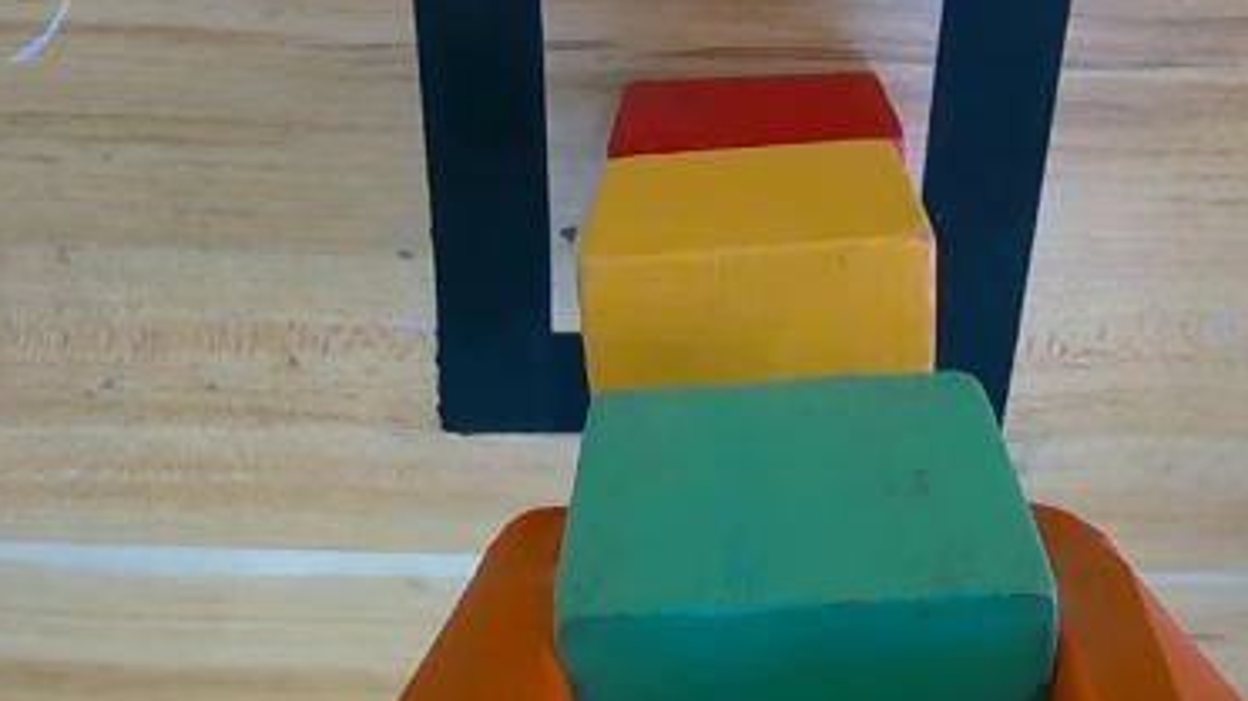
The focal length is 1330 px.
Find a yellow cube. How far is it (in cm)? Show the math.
Location: (769, 259)
Edges: (582, 276), (933, 252)
Span in pixels = √((933 − 582)² + (276 − 252)²) = 352 px
Real span ≈ 3.8 cm
Distance from the camera = focal length × real span ÷ span in pixels = 1330 × 3.8 ÷ 352 = 14.4 cm
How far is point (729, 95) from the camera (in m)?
0.203
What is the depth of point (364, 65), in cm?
20.9
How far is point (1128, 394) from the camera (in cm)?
23.8
